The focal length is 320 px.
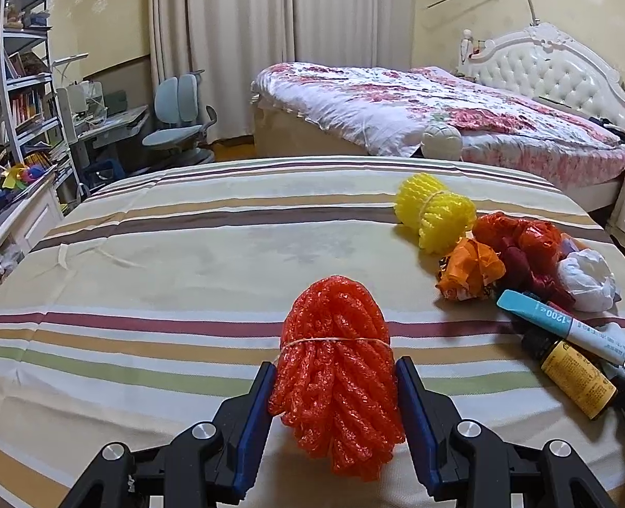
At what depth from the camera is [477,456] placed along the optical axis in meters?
0.056

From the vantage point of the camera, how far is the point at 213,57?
7.247ft

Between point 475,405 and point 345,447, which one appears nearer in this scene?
point 345,447

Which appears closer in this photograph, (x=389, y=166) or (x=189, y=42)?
(x=389, y=166)

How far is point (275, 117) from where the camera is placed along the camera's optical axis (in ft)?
5.284

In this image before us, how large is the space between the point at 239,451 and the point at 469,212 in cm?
22.1

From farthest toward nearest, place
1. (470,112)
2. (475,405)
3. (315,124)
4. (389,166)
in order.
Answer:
(315,124) → (470,112) → (389,166) → (475,405)

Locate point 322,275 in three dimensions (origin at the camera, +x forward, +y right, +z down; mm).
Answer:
(226, 7, 15)

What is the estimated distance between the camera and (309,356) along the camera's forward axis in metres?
0.105

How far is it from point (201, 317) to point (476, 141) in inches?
29.27

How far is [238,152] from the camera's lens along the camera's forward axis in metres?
2.525

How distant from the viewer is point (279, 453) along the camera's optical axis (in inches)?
4.86

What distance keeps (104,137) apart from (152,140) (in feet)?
1.368

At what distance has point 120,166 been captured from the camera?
1.634 meters

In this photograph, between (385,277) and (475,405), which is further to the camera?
(385,277)

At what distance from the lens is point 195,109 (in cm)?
208.9

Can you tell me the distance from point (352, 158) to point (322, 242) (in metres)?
0.217

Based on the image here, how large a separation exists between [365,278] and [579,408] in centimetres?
16.8

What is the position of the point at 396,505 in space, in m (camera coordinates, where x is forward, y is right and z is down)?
(0.098, 0.034, 0.103)

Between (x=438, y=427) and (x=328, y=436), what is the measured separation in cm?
3.7

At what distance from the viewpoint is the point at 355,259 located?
0.781 feet

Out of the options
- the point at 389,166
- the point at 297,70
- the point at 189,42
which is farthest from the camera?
the point at 189,42

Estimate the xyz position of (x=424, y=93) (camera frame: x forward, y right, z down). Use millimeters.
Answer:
(1101, 430, -653)
